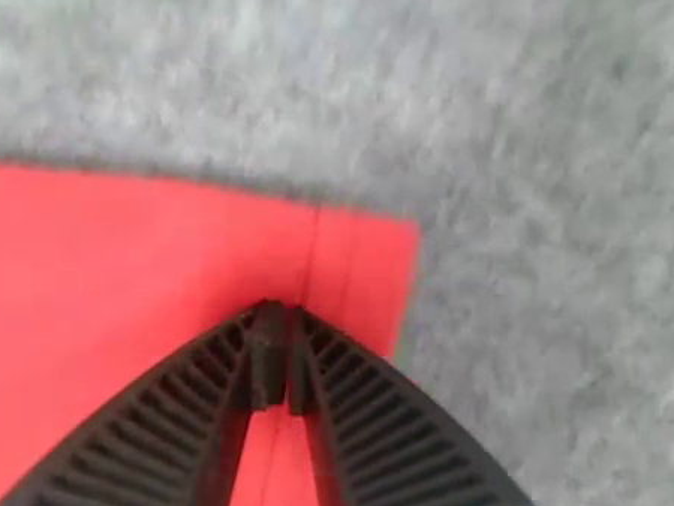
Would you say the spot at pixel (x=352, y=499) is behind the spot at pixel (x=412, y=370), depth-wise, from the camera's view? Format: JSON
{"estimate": false}
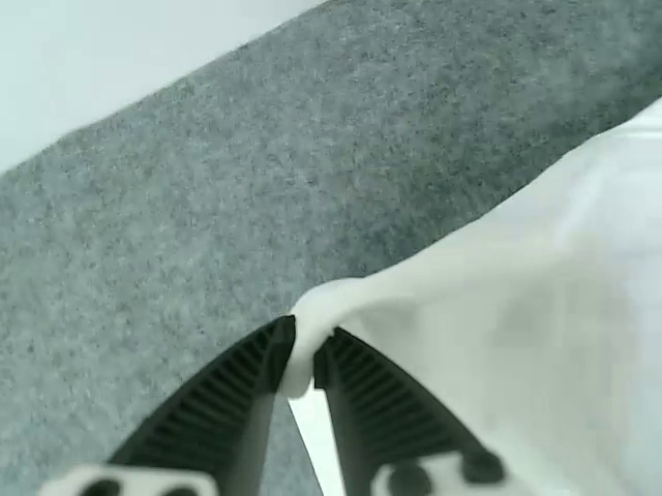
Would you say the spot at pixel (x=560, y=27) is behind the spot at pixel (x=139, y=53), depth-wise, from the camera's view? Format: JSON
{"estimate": false}
